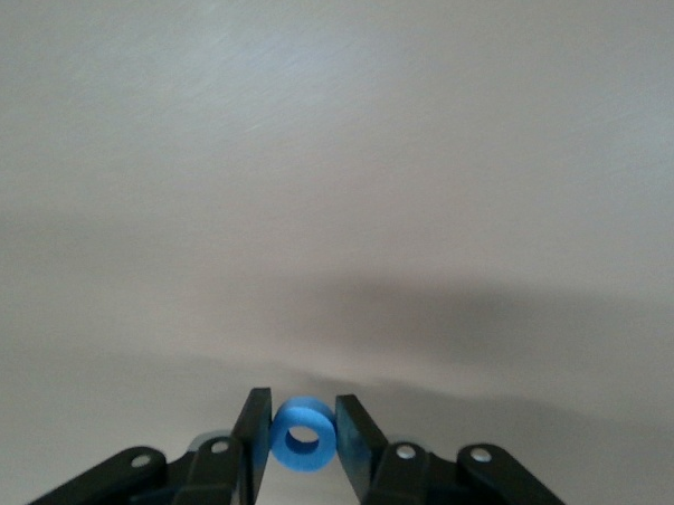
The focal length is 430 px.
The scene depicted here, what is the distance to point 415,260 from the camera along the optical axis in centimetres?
19.1

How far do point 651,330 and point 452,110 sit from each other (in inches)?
5.19

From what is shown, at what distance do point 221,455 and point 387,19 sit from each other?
0.17 metres

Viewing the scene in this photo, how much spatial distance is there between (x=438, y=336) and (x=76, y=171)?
0.587 feet

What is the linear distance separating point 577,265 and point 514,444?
3.48 inches

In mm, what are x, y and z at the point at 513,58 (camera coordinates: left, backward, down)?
(-72, -177, -80)

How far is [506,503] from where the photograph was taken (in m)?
0.09

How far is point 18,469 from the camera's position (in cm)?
21.6

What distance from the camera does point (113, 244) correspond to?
0.645ft

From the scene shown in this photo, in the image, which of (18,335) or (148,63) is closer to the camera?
(148,63)

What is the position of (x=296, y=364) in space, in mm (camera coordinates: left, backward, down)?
(19, -200, 52)

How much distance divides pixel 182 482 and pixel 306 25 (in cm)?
17.1

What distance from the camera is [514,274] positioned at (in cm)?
19.0

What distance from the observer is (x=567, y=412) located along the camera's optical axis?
0.20 metres

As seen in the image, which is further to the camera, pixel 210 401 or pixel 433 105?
pixel 210 401

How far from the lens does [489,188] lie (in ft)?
0.61

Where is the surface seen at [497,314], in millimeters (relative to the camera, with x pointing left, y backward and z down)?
(-72, -193, 28)

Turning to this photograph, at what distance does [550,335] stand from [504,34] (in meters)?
0.13

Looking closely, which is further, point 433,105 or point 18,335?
point 18,335

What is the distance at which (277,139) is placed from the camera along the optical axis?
186 mm

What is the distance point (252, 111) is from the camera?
18.5 centimetres
